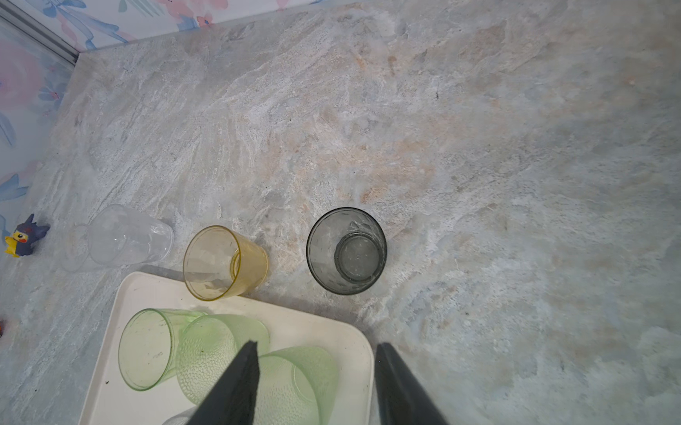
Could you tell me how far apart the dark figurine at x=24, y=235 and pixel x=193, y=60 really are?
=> 17.1 inches
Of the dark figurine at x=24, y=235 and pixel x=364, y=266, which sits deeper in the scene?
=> The dark figurine at x=24, y=235
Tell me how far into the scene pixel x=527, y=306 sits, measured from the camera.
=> 10.5 inches
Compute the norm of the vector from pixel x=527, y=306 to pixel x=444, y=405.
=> 4.6 inches
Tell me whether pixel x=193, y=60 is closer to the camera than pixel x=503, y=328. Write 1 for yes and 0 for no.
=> 0
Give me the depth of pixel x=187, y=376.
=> 9.5 inches
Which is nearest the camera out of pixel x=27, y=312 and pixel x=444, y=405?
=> Pixel x=444, y=405
